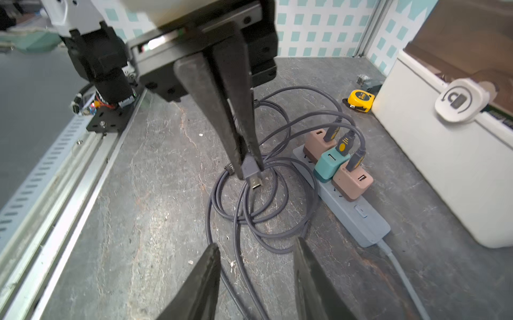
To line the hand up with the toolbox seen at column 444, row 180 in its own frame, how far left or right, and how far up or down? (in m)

Right 0.311 meters; down 0.078 meters.

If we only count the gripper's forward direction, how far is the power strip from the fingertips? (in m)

Approx. 0.129 meters.

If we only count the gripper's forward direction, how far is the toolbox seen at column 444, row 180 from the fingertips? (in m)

Approx. 0.185 meters.

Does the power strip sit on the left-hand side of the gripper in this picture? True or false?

False.

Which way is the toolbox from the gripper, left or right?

Right.

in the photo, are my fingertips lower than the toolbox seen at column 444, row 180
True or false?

True.

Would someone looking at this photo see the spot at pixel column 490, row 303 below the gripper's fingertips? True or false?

True.

